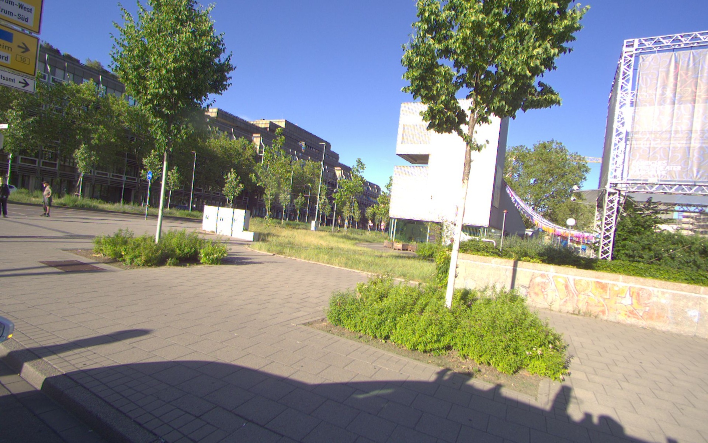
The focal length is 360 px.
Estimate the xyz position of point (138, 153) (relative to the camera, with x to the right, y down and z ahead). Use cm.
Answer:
(-3653, -1257, 6119)

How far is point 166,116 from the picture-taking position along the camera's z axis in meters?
8.66

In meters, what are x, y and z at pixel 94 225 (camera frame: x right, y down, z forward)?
(-11.76, -0.27, 16.42)

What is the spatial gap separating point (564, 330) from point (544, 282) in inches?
78.8

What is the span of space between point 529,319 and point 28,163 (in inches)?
2800

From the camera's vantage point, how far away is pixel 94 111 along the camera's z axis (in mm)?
61002

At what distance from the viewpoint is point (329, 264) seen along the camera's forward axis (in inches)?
435

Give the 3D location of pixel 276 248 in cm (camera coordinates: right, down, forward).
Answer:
(-279, 57, 1278)

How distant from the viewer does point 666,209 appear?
45.9 ft

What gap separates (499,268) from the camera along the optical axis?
8492 millimetres

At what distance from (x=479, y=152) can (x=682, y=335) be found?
5556 mm

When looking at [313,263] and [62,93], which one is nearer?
[313,263]

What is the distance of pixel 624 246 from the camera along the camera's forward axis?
13760mm

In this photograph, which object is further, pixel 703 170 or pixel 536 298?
pixel 703 170

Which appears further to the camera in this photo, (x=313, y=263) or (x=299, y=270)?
(x=313, y=263)

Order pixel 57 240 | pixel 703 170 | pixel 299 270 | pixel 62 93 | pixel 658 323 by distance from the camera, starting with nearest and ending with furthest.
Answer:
pixel 658 323, pixel 299 270, pixel 57 240, pixel 703 170, pixel 62 93

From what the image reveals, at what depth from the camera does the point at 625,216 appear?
49.0ft

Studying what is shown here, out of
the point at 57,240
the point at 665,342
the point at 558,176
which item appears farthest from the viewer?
the point at 558,176

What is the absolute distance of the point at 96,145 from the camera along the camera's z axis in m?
54.3

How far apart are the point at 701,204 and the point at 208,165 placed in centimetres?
6879

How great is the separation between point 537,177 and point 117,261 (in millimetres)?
69190

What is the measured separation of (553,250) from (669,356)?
32.6 feet

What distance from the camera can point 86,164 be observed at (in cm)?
3743
